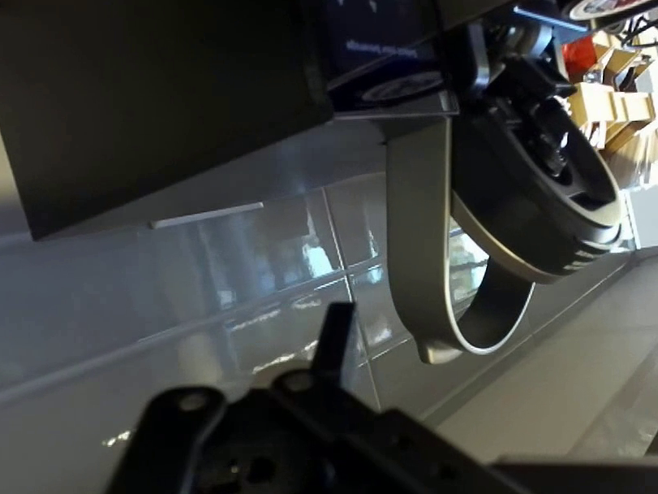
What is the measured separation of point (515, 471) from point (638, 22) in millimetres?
466

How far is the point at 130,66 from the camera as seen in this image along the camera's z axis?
0.24m

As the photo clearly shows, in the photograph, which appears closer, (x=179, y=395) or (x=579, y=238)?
(x=179, y=395)

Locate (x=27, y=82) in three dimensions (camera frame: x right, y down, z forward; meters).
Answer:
(-0.137, -0.075, 0.295)

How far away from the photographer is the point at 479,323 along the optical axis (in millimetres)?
338

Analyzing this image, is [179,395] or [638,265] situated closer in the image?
[179,395]

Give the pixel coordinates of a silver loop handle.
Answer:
[416, 235]

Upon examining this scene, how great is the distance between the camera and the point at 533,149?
269 millimetres

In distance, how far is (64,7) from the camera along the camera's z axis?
26.2 cm

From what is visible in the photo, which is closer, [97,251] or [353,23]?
[353,23]

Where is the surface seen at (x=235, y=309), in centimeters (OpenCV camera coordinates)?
(-8.6, 6.0, 57.6)

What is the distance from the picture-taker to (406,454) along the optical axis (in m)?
0.09

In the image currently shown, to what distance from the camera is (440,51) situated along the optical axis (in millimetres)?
235

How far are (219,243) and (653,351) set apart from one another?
1.881ft

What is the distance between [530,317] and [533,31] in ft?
2.58

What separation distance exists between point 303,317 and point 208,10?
0.46 metres

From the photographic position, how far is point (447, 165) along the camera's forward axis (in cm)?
25.1

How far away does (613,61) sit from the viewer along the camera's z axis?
1.07m
